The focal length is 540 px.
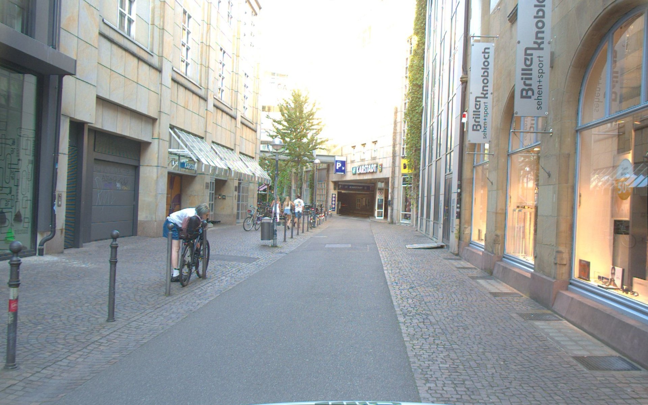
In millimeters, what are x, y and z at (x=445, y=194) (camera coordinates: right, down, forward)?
(4082, -148, 19138)

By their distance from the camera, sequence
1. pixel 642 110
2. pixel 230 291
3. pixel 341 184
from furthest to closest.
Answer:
pixel 341 184 → pixel 230 291 → pixel 642 110

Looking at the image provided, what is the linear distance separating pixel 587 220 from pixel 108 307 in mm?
6721

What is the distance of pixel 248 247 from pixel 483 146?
7707 millimetres

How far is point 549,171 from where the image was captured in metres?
8.43

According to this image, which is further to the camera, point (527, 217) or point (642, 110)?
point (527, 217)

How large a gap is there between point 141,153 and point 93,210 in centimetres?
345

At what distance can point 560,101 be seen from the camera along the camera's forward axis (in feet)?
26.5

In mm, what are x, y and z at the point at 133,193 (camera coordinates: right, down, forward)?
(-6628, -177, 18451)

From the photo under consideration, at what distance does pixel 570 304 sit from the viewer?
7307 millimetres

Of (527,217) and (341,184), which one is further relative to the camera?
(341,184)

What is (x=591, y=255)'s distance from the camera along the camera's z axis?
307 inches

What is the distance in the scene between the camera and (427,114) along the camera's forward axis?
27200mm

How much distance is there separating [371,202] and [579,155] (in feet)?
160

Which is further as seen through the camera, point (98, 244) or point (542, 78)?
point (98, 244)

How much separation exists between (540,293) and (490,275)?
9.75 ft

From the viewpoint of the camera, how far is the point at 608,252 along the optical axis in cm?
778

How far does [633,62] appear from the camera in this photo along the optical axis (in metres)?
7.52

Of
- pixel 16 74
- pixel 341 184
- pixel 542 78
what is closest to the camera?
pixel 542 78

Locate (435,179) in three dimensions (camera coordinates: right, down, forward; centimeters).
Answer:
(435, -79, 2231)

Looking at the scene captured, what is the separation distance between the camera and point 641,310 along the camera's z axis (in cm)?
581

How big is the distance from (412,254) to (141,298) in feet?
30.4

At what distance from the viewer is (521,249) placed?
11604 mm
